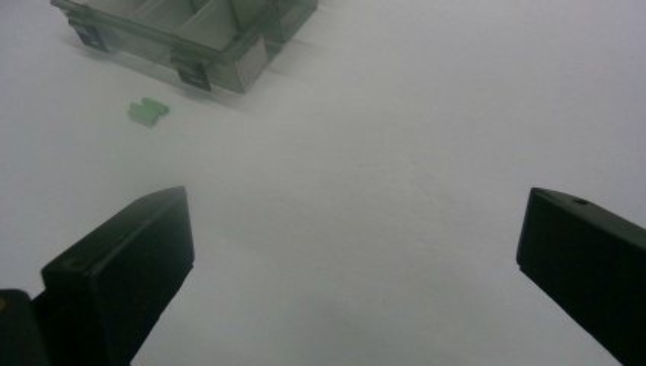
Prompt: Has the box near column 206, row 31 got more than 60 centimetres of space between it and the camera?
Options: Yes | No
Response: No

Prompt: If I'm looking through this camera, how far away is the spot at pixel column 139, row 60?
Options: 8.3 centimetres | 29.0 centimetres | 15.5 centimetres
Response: 29.0 centimetres

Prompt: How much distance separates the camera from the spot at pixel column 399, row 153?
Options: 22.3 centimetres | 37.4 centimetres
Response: 22.3 centimetres

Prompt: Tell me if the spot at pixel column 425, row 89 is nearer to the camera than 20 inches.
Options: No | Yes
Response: Yes

